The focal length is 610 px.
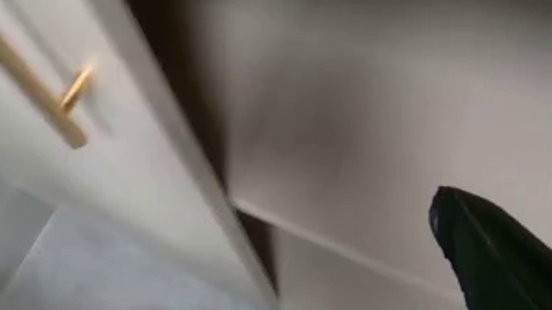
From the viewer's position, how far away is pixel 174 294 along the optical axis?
852mm

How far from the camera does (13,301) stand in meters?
0.893

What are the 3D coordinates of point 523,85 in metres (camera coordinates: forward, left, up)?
(0.443, -0.159, 0.044)

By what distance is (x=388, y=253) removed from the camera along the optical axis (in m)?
0.408

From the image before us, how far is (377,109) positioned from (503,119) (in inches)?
3.10

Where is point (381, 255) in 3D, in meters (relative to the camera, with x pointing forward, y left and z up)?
(0.408, -0.066, -0.066)

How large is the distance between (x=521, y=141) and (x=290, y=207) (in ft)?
0.498

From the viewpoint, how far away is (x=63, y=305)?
87.6 cm

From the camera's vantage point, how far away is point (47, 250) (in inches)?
36.04

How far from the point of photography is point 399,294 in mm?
622

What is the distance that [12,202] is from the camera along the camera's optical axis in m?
0.826

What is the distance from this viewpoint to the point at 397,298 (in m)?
0.626

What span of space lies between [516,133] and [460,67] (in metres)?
0.060

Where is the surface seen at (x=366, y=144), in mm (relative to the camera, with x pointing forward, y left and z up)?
(441, -60, 6)

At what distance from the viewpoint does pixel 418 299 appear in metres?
0.616
